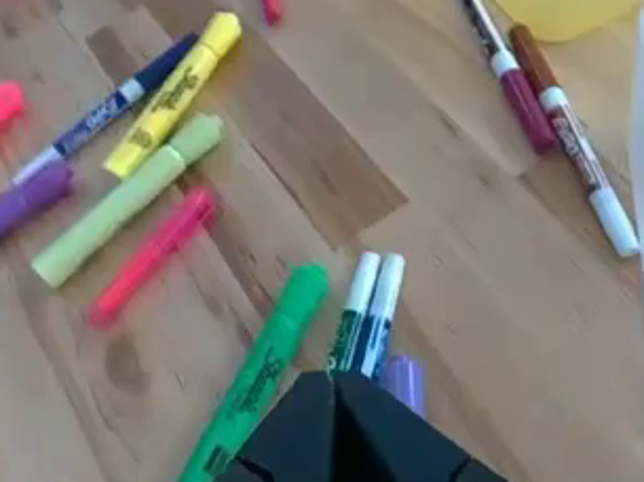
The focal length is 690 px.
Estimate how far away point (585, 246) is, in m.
0.29
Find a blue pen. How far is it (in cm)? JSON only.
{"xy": [148, 79], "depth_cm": 38.7}
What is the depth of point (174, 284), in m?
0.33
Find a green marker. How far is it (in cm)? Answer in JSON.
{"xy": [252, 387], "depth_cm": 27.7}
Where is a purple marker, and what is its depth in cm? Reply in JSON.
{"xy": [45, 187], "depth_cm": 35.9}
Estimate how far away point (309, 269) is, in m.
0.30
